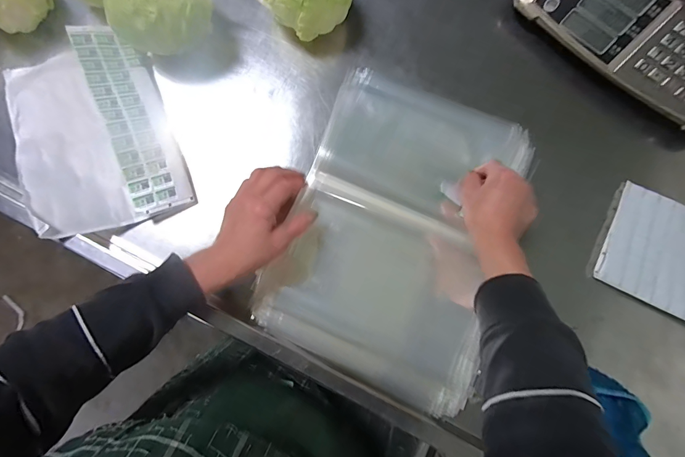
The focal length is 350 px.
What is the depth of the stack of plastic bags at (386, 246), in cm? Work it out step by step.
Edges: (452, 101), (350, 371)
Real size ~ 38.1 cm
Size in pixels = sqrt((452 - 350)**2 + (371 - 101)**2) = 289 px
Distance = focal length * real size / size in pixels = 350 * 38.1 / 289 = 46.1 cm
